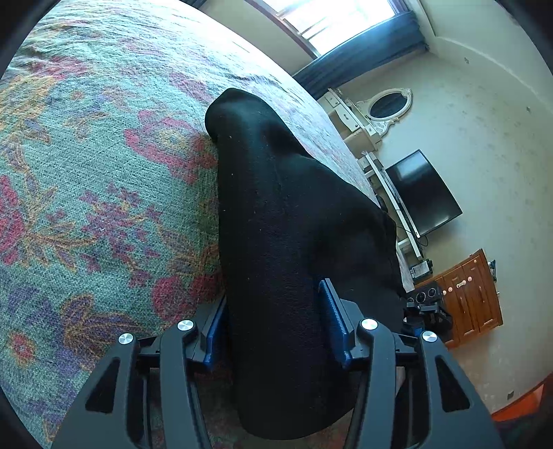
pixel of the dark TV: x=423, y=193
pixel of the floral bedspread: x=96, y=193
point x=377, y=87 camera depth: 241.2 cm
